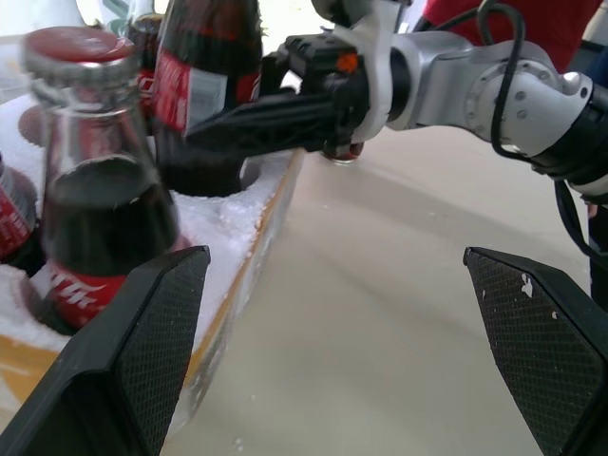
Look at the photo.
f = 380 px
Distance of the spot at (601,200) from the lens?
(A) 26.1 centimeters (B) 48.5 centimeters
(A)
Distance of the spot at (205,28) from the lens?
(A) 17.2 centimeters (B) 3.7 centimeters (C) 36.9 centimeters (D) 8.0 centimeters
(A)
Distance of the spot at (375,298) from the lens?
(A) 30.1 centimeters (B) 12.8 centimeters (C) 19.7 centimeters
(A)
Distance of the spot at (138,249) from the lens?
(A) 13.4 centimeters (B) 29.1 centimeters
(A)
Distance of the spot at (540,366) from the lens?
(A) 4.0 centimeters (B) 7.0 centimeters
(B)
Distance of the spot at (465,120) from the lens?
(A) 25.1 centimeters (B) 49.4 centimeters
(A)
